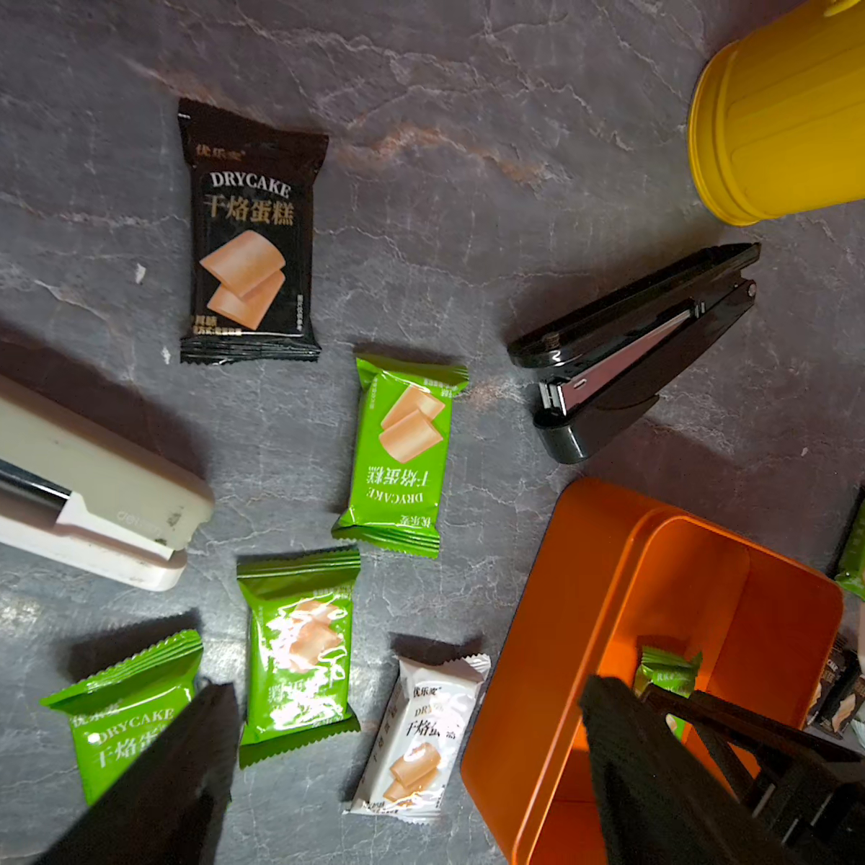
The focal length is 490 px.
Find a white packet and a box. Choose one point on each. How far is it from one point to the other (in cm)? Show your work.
White packet: pixel (415, 740), depth ≈ 24.2 cm
Box: pixel (541, 636), depth ≈ 25.0 cm
Gap across the image ≈ 7.9 cm
Depth gap = 25.0 - 24.2 = 0.8 cm
Distance = sqrt(gap across the image^2 + depth gap^2) = sqrt(7.9^2 + 0.8^2) = 7.9 cm
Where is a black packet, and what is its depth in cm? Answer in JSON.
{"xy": [249, 239], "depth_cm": 18.0}
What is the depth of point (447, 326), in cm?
23.1
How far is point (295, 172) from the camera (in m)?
0.182
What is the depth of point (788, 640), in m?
0.314
